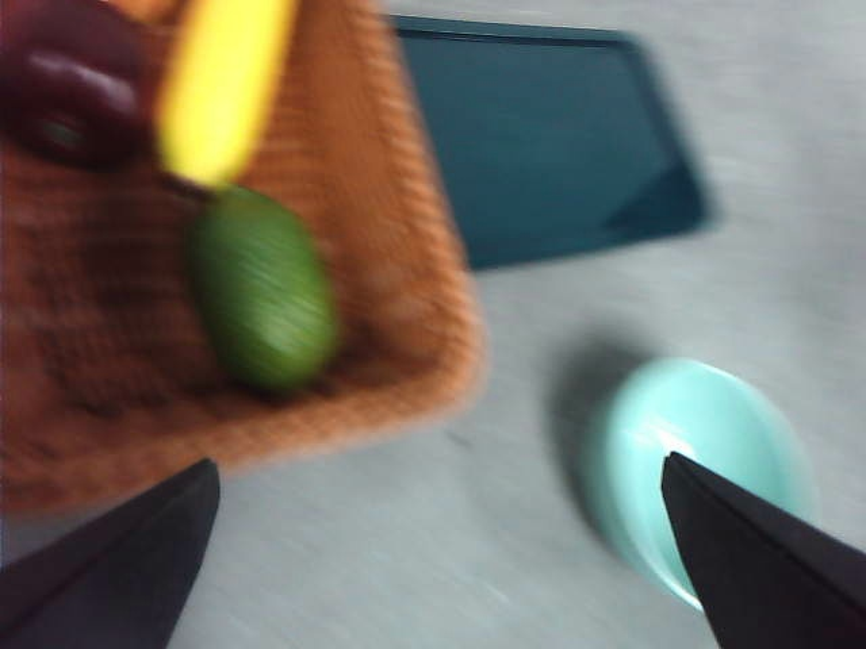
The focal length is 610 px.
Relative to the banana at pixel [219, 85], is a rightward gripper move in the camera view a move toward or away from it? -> away from
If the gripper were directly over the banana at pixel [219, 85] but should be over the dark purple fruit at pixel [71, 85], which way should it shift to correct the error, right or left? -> left
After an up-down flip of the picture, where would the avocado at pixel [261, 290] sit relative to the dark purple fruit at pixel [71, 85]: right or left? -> right
